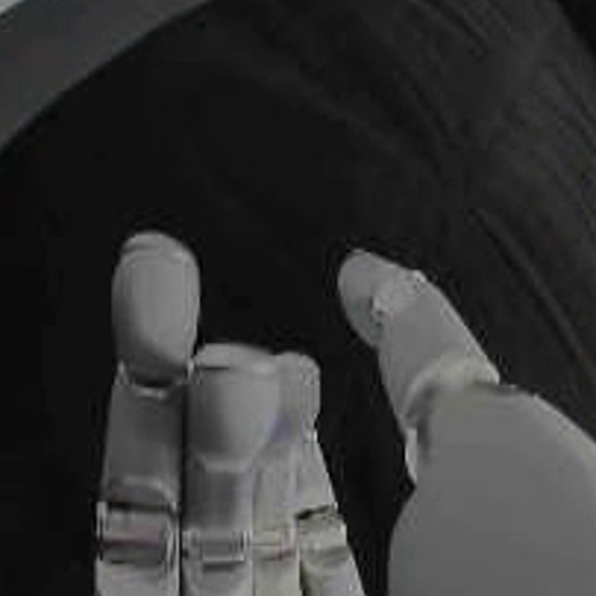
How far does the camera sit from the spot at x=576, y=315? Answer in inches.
37 in.

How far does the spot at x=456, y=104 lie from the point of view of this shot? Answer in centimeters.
104 cm.

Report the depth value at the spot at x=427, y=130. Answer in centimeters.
94 cm.

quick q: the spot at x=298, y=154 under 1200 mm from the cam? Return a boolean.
True

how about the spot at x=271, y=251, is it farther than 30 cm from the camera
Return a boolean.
True

